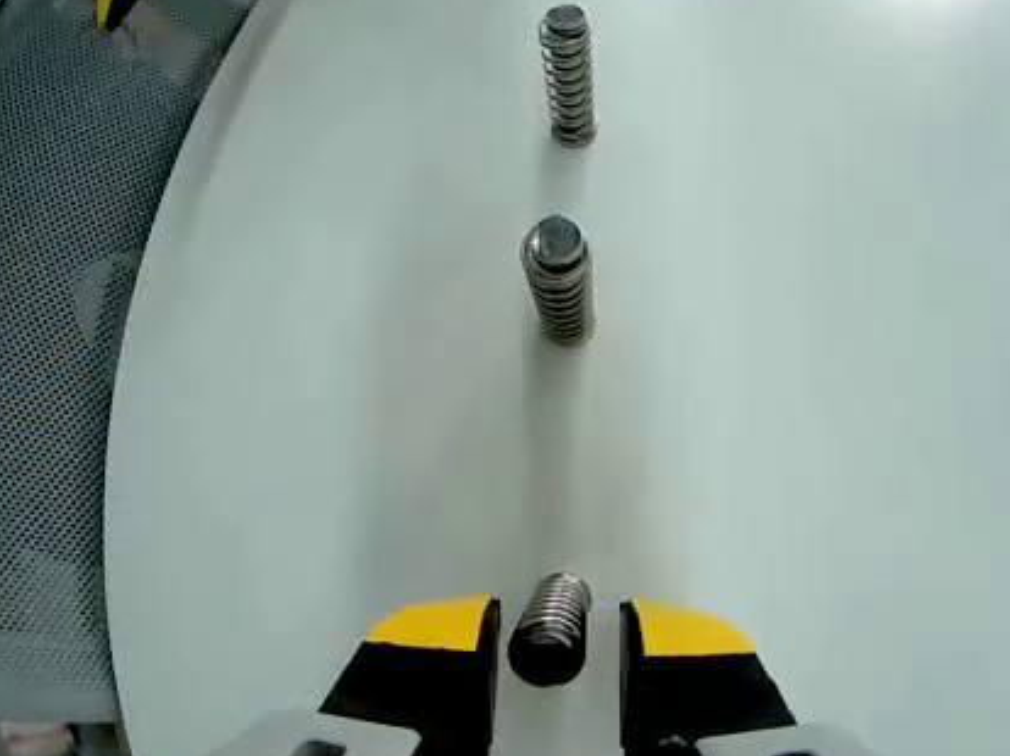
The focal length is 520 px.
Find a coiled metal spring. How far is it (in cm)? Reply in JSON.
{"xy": [557, 259], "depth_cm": 10.7}
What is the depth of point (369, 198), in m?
0.18
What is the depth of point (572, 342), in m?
0.16
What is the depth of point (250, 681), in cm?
13.8
